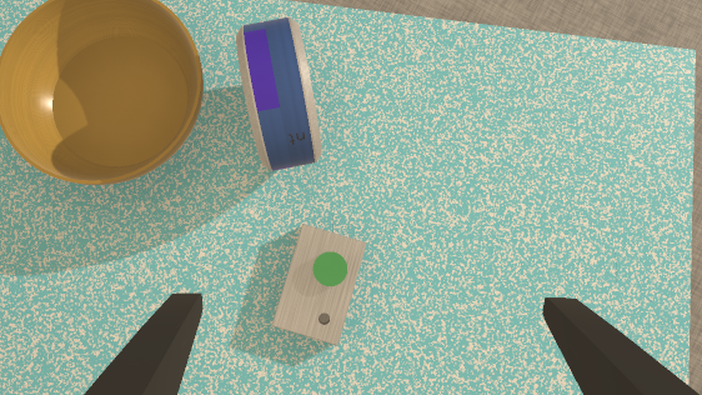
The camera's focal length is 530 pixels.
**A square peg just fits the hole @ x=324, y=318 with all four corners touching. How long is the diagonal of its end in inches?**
0.3

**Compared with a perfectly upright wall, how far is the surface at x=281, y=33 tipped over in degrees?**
59

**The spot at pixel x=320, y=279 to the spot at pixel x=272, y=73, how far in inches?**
4.9

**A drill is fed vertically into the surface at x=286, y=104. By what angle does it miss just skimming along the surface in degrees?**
65

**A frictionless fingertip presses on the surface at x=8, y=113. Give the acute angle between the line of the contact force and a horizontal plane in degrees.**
7

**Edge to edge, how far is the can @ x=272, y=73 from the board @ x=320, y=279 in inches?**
1.5

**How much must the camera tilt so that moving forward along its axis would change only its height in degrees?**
8

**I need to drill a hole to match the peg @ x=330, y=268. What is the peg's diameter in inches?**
0.8

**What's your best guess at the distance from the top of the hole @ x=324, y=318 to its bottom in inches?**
0.5

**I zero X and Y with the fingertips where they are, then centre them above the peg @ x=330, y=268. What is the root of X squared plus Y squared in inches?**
0.3

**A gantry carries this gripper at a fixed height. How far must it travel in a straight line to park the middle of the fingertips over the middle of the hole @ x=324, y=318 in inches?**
1.0

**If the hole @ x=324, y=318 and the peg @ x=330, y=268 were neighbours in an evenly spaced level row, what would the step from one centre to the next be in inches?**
1.2

